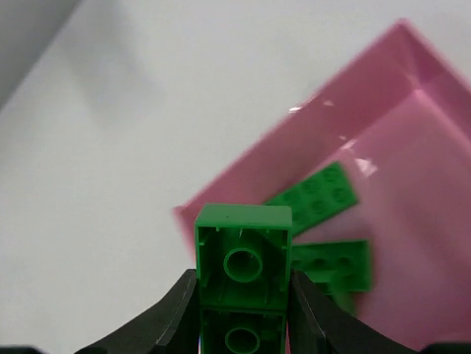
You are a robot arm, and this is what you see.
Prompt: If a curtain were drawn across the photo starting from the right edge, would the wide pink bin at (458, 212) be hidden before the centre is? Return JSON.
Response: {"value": "yes"}

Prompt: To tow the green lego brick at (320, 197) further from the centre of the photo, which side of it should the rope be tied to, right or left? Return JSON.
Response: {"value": "right"}

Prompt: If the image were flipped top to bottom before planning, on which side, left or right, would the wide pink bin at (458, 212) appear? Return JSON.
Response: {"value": "right"}

